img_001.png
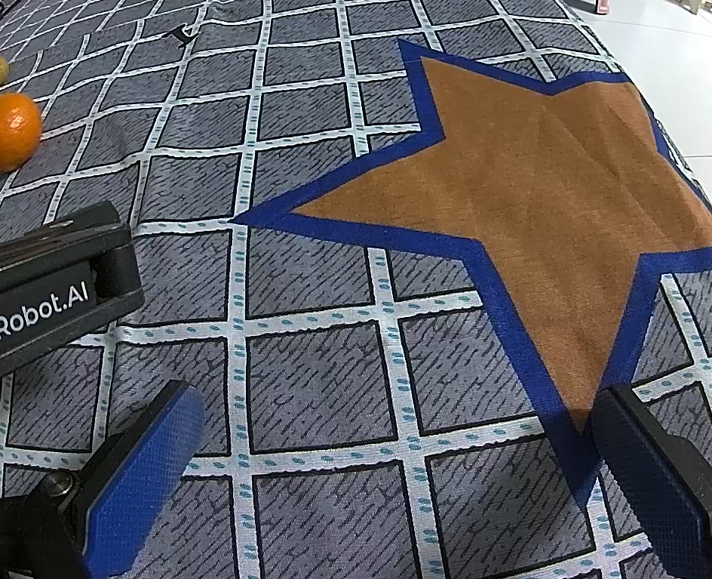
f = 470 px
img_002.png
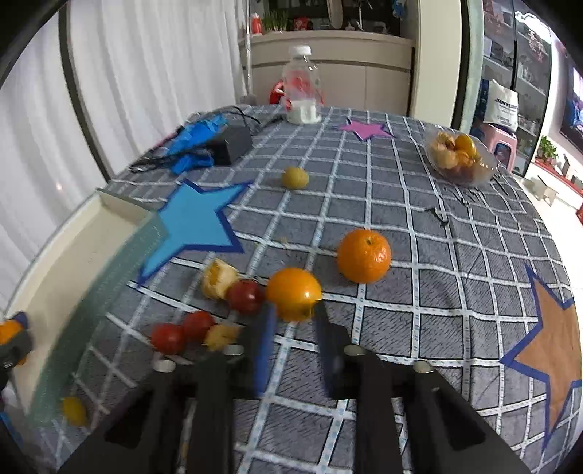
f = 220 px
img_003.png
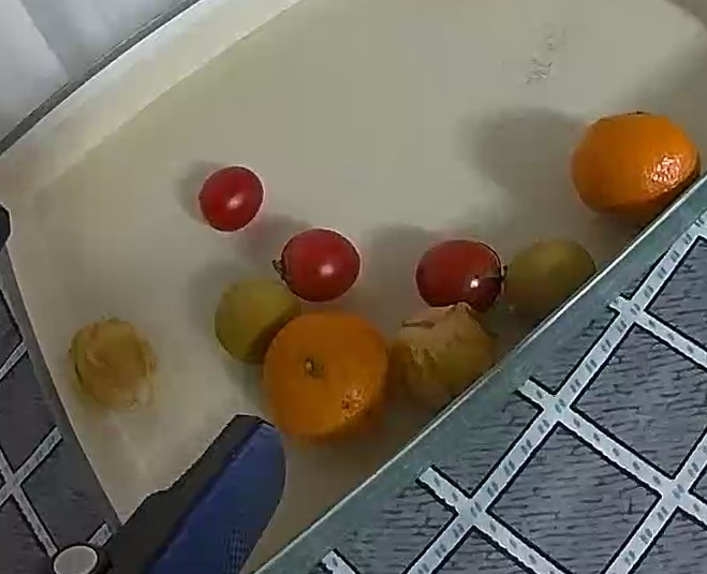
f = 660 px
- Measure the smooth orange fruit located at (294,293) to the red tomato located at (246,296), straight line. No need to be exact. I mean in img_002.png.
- Estimated: 4 centimetres.
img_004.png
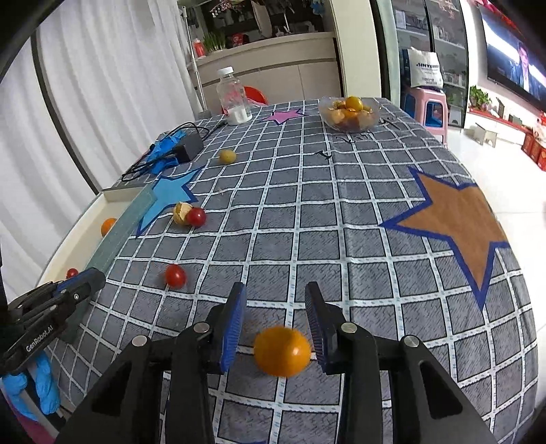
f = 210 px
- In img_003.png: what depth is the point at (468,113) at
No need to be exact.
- I'd estimate 23 centimetres.
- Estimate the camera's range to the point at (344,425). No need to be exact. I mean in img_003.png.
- 18 centimetres.
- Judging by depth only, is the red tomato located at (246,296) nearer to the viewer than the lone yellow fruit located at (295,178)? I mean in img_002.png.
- yes
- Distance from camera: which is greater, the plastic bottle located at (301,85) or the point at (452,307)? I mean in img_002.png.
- The plastic bottle located at (301,85) sits farther back.
